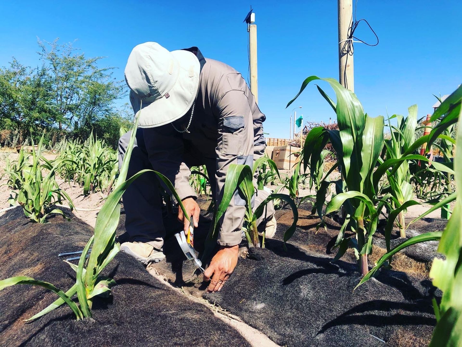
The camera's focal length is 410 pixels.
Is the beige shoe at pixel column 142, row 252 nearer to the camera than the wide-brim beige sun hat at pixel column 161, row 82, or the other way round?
wide-brim beige sun hat
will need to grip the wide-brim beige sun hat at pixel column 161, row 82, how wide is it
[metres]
0.28
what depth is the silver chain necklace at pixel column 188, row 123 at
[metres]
1.69
